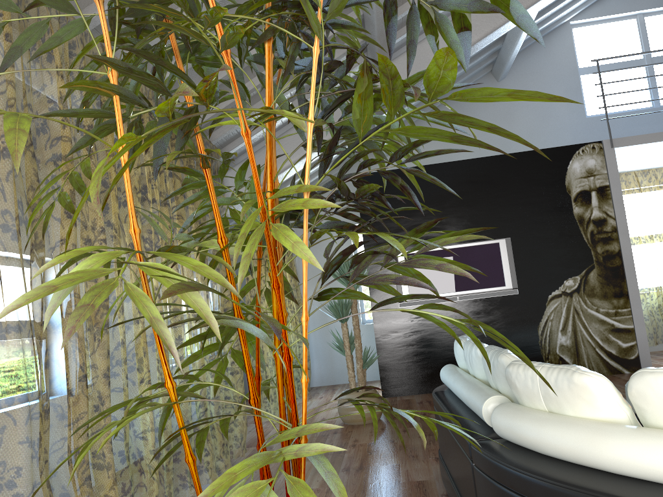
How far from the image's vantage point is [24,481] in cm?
566

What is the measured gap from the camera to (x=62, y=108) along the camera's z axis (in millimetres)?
9940

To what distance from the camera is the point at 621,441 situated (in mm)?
1436

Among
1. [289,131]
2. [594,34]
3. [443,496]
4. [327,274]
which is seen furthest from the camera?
[594,34]

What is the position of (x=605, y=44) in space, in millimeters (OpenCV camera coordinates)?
(4015, -2998, 8428)

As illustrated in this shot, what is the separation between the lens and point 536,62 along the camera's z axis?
838cm

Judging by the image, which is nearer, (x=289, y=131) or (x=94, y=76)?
(x=289, y=131)

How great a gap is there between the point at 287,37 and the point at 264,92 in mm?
3676

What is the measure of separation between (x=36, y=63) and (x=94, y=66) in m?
5.97

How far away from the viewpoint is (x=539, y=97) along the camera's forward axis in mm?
549

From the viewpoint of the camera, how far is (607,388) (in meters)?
1.56

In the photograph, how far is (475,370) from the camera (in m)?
2.69

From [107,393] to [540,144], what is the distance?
804cm

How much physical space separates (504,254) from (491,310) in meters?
0.66

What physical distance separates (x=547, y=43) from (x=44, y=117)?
8.82 meters

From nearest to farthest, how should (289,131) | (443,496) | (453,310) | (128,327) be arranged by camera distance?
(453,310), (443,496), (289,131), (128,327)

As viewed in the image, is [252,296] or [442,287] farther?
[252,296]

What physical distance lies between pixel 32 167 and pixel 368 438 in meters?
8.91

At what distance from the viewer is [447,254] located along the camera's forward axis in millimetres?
6539

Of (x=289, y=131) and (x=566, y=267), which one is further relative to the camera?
(x=566, y=267)

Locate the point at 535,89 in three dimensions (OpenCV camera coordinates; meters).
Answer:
(2.97, -2.31, 8.35)

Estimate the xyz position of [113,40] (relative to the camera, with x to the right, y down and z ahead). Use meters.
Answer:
(-0.41, -0.39, 1.09)

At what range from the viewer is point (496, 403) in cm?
213
